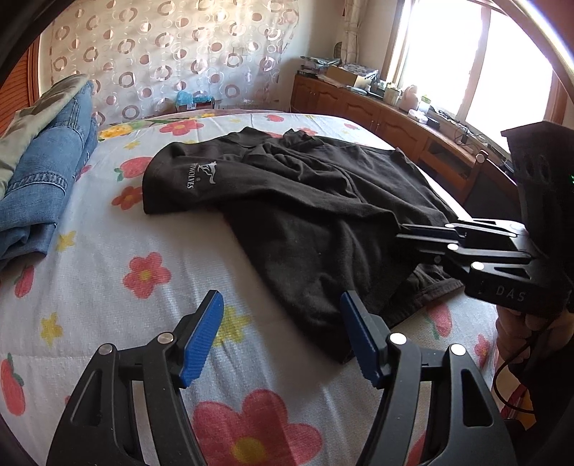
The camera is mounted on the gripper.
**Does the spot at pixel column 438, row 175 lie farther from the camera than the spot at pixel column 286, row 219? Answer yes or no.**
yes

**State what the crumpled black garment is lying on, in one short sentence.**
The black garment is lying on a white cloth with a floral pattern.

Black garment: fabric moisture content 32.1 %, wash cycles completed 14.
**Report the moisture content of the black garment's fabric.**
32.1 %

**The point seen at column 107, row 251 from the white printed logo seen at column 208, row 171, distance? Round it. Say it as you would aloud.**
ten centimetres

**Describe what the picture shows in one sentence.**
A black gripper with blue-tipped fingers faces a crumpled black garment on a white surface with a floral and strawberry pattern, with folded clothes at the left and a cluttered wooden counter behind.

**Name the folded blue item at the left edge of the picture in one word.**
Jeans

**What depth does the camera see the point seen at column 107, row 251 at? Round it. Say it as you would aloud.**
thirteen centimetres

